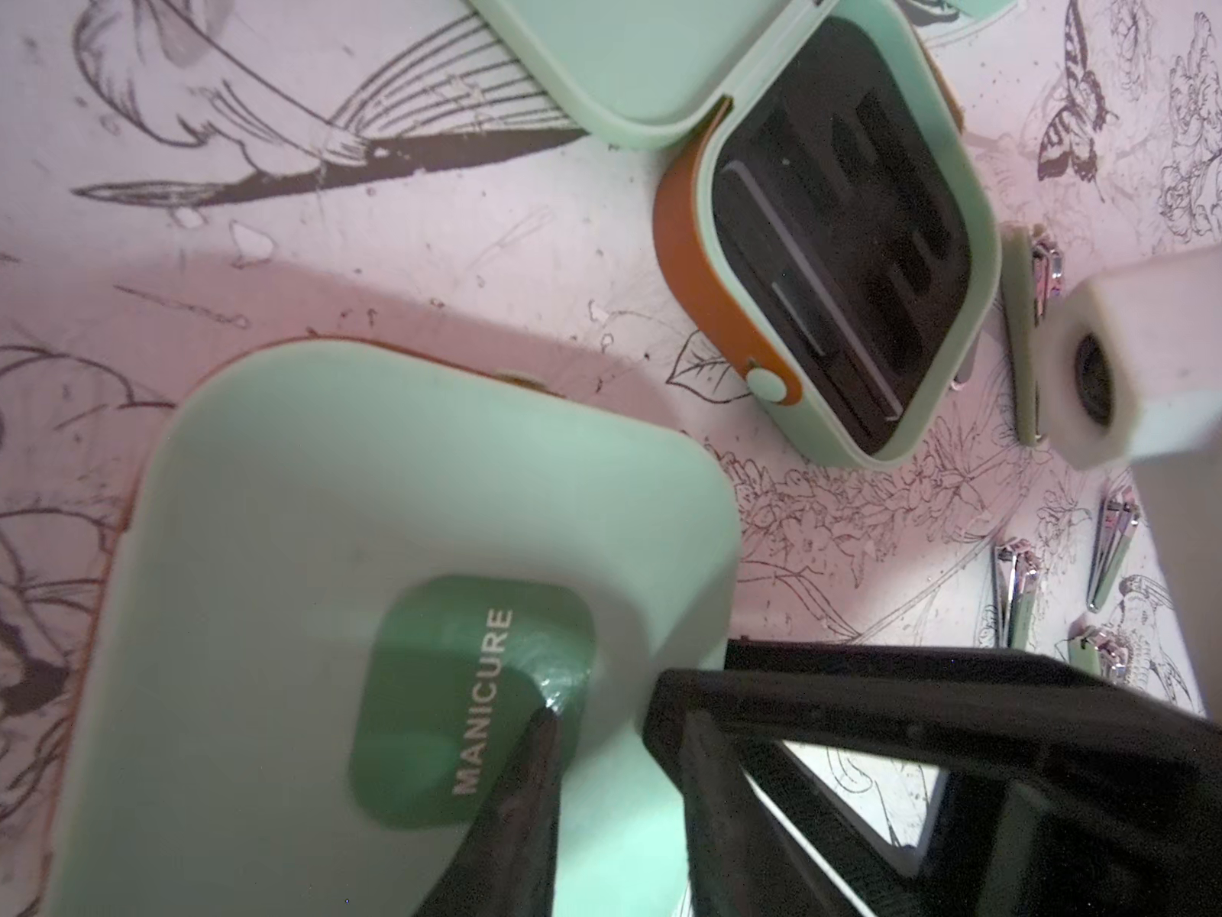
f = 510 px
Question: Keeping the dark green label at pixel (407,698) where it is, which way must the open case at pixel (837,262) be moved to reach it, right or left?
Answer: Left.

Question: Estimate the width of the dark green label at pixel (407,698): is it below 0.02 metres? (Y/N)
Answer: N.

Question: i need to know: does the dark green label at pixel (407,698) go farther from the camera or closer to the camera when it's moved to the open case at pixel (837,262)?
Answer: Farther.

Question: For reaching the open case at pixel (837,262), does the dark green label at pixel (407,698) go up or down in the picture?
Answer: Up.

